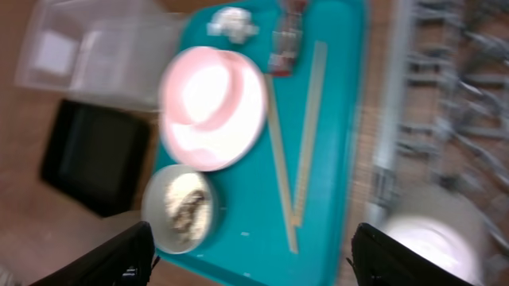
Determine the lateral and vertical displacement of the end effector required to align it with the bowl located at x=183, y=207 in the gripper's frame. Left 0.101 m; down 0.170 m
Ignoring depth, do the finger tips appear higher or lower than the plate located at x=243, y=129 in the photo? Lower
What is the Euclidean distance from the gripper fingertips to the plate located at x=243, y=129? 0.278 m
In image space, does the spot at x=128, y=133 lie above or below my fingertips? Above
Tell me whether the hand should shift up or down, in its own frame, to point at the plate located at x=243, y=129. Down
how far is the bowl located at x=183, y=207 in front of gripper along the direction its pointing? 0.227 m
